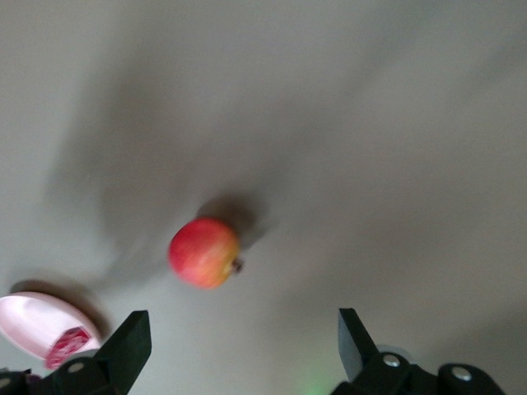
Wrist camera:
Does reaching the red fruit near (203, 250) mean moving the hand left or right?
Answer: left
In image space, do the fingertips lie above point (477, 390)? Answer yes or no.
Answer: yes
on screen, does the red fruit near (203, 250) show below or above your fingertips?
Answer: above
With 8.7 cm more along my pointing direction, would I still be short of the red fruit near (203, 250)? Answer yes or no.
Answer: yes
